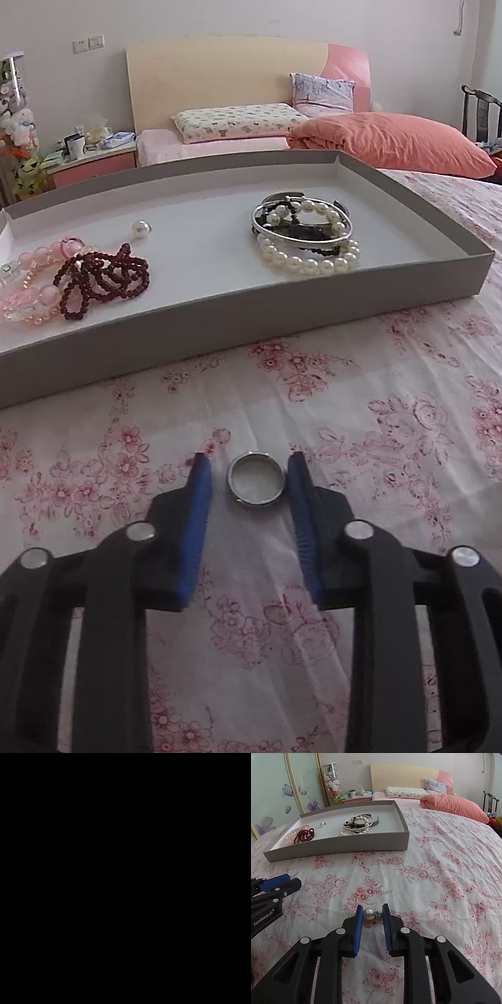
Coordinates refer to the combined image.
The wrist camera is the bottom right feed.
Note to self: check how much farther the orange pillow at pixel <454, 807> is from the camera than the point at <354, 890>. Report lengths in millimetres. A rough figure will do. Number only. 608
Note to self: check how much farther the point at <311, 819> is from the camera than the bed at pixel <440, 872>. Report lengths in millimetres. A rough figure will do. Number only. 163
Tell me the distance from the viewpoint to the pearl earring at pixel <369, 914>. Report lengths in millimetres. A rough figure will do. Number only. 117
